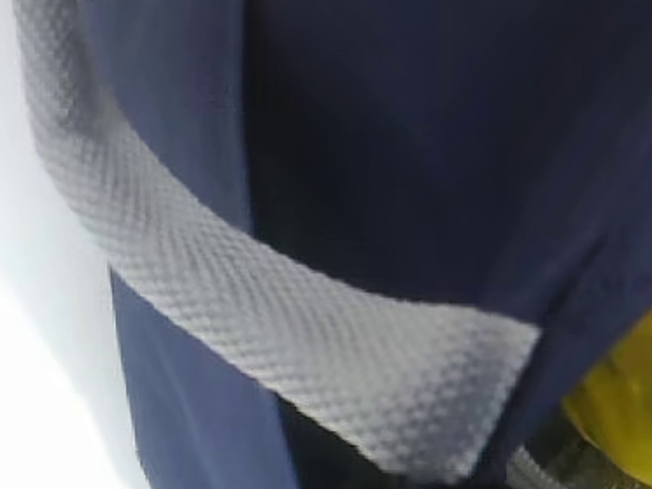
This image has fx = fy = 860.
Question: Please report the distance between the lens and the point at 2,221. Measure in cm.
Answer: ~26.7 cm

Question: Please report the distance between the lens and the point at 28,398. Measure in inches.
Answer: ~10.8 in

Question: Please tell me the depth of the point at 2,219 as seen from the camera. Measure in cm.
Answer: ~26.7 cm

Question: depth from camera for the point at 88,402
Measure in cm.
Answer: ~27.8 cm

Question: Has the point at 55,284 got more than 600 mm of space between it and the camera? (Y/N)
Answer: N

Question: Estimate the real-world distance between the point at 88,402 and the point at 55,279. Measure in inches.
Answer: ~1.6 in

